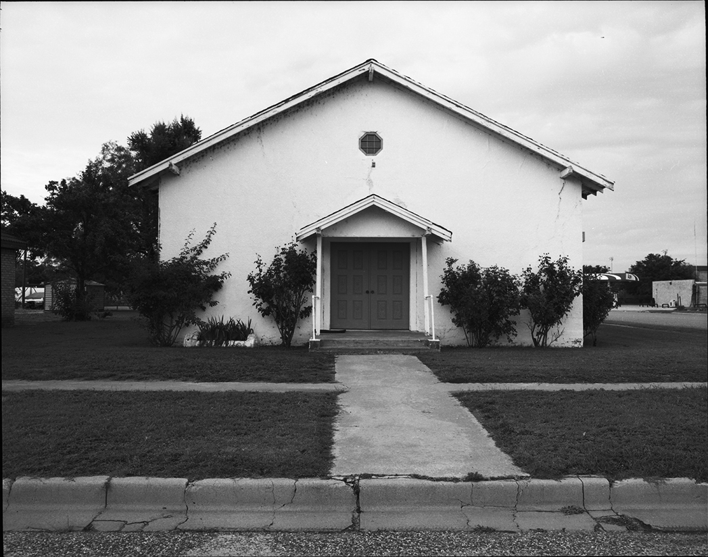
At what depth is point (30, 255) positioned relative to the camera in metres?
30.3

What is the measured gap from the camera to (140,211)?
34281 millimetres

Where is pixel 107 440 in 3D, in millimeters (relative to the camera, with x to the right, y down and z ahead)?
(-2606, 1714, 6219)

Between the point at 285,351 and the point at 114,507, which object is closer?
the point at 114,507

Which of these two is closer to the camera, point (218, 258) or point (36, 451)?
point (36, 451)

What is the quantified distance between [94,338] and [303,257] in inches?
289

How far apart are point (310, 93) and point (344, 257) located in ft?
14.4

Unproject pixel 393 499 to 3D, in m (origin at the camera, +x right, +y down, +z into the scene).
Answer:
(0.34, 1.90, 5.06)

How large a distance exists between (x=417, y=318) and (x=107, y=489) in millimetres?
11518

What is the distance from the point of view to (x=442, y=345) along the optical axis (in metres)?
15.6

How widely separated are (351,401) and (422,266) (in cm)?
771

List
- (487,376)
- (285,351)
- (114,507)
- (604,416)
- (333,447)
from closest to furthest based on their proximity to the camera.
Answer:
(114,507) < (333,447) < (604,416) < (487,376) < (285,351)

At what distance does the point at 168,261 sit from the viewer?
1534cm

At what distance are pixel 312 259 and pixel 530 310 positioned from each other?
5.77m

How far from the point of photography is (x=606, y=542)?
443 centimetres

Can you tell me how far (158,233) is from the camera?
15609mm

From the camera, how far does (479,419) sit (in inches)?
295

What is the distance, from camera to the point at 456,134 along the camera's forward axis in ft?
52.1

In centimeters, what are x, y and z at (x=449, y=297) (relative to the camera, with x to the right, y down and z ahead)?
(247, 50, 1523)

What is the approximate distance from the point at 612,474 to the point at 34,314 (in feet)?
123

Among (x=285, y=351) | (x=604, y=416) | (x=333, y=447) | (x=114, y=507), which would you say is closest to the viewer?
(x=114, y=507)

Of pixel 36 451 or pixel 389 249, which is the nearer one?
pixel 36 451

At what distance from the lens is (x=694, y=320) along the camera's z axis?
30.1 meters
